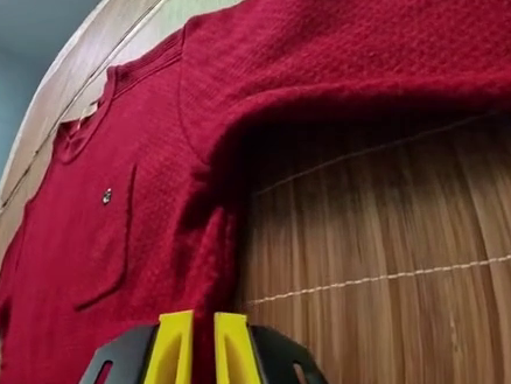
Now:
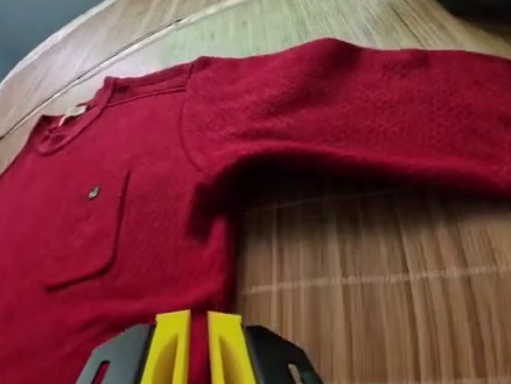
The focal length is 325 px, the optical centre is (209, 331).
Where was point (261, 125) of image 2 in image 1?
[260, 75]
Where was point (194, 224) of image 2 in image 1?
[194, 216]
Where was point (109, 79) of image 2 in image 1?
[111, 70]
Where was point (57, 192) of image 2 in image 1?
[79, 201]
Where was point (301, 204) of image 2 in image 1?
[323, 167]
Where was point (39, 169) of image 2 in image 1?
[63, 180]
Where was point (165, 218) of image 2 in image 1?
[170, 215]
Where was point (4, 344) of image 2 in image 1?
[49, 366]
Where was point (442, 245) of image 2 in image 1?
out of view
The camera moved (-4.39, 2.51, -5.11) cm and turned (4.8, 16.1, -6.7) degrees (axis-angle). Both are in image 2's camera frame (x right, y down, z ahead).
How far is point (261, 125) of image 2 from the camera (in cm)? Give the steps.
Match in image 1: (260, 75)
Lens distortion: too large to triangulate
Depth ≈ 24.1 cm
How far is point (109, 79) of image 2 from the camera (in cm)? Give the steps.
Match in image 1: (111, 70)
Lens distortion: too large to triangulate
Depth ≈ 39.3 cm
